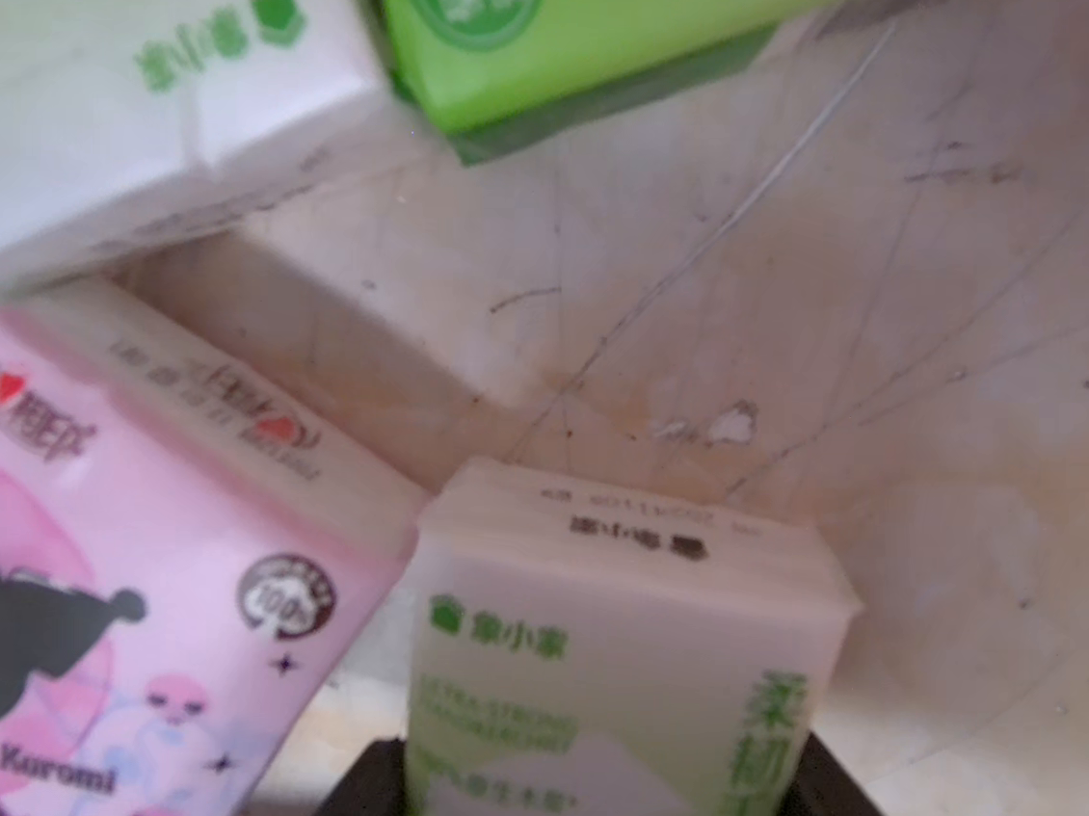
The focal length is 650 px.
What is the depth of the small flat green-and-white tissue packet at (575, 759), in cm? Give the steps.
Actual span: about 4.5 cm
Edges: (408, 725), (780, 802)
Apparent span = sqrt((780 - 408)^2 + (802 - 725)^2) = 380 px
Depth = focal length * actual span / apparent span = 650 * 4.5 / 380 = 7.7 cm
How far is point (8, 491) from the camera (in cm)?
7.4
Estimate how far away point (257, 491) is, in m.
0.075
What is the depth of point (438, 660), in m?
0.074
